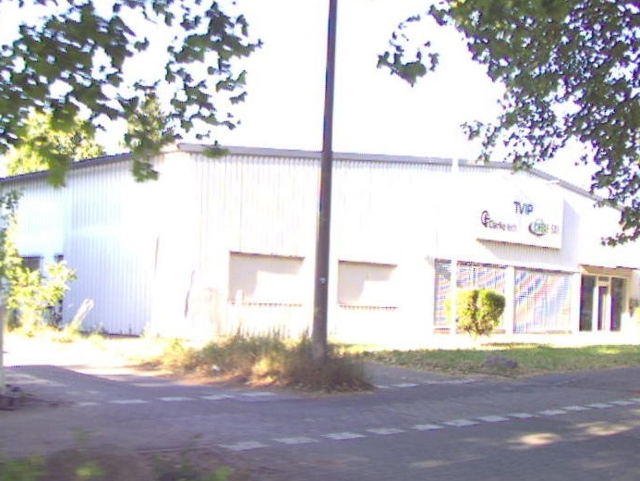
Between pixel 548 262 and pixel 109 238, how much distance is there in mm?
18799

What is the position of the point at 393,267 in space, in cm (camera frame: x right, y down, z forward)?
(225, 86, 2984)

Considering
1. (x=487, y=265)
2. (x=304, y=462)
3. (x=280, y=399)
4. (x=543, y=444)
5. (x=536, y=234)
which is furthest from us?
(x=536, y=234)

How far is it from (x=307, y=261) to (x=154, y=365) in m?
12.2

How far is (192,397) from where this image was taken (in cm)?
1137

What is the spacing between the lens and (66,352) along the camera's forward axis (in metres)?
16.1

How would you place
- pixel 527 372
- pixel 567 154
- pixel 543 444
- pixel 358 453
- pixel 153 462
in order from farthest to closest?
1. pixel 567 154
2. pixel 527 372
3. pixel 543 444
4. pixel 358 453
5. pixel 153 462

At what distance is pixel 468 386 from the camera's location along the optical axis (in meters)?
15.0

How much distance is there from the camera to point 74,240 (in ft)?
86.2

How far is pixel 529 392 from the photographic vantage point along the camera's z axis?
14.5m

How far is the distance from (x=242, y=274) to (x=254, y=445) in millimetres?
16296

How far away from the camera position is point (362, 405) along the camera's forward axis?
11802mm

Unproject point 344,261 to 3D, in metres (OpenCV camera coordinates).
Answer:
(0.66, 0.62, 27.92)

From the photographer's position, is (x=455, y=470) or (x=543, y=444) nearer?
(x=455, y=470)

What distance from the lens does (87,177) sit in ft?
85.3

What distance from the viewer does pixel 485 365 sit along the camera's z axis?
58.2 ft

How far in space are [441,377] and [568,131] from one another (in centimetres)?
765

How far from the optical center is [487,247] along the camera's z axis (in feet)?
111

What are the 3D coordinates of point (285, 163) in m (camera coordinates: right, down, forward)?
(-1.01, -2.04, 25.93)

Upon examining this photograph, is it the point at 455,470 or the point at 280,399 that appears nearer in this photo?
the point at 455,470

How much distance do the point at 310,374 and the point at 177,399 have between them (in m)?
2.87

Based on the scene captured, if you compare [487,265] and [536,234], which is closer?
[487,265]

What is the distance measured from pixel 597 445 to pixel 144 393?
524 centimetres
